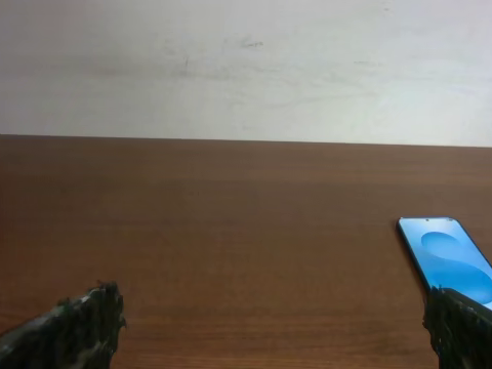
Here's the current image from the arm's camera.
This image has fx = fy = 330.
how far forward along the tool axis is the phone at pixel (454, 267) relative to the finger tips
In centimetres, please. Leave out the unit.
19.6
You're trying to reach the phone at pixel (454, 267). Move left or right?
right
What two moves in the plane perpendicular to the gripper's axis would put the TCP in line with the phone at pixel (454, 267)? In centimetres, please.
right by 17.8; down by 15.1
